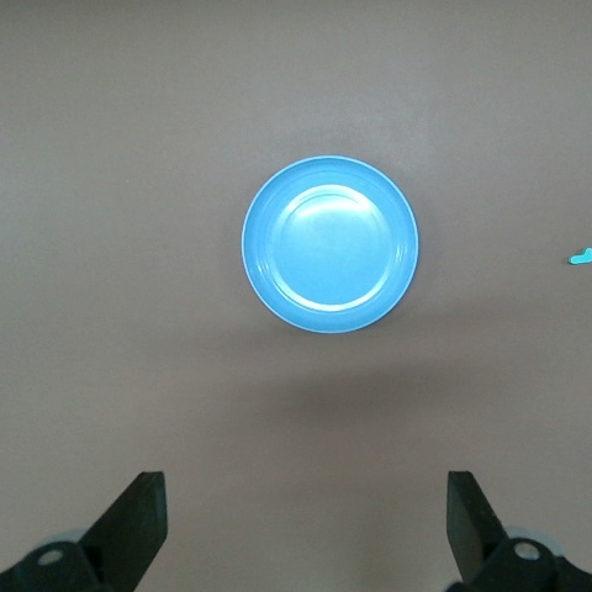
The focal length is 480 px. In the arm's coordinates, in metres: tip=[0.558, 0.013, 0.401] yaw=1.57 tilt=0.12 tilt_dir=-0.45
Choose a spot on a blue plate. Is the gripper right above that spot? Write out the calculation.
Blue plate: pixel (329, 239)
Where the gripper would land: (347, 288)
Gap right in the picture ≈ -0.019 m
Gap up in the picture ≈ 0.057 m
Picture right, in the arm's axes = (cos(yaw), sin(yaw)) = (cos(1.57), sin(1.57)) = (0.001, 1.000)
Picture up, in the arm's axes = (-sin(yaw), cos(yaw)) = (-1.000, 0.001)
Move = gap right × picture right + gap up × picture up = -0.019 × (0.001, 1.000) + 0.057 × (-1.000, 0.001) = (-0.057, -0.019) m
Target = tip + move = (0.558, 0.013) + (-0.057, -0.019) = (0.501, -0.006) m
Length of the move = √((-0.057)² + (-0.019)²) = 0.060 m
Lined up (within 0.02 m)? 0.060 ≥ 0.02, so no
